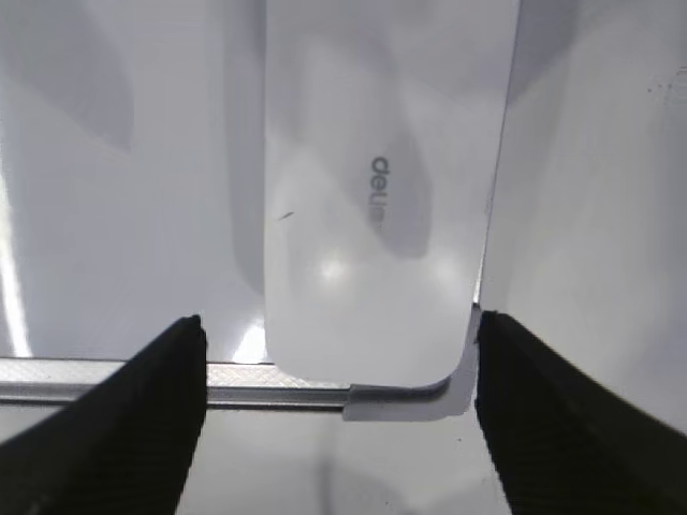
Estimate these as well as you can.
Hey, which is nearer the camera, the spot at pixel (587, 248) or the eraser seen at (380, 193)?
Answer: eraser seen at (380, 193)
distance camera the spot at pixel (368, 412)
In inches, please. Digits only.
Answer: 7.9
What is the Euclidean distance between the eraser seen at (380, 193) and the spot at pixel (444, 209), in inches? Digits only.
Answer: 0.8
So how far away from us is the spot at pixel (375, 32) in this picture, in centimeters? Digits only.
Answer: 13.8
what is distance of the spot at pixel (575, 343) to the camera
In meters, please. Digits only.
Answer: 0.212
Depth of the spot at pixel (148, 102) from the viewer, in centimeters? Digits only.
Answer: 17.5
